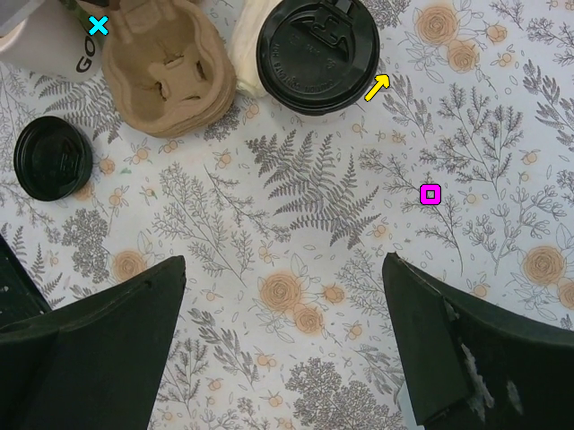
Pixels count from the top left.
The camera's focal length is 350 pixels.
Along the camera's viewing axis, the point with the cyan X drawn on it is 386 mm out.
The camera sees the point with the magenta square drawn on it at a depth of 354 mm.
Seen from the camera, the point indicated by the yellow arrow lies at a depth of 354 mm.
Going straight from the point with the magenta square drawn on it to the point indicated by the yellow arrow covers 127 mm.
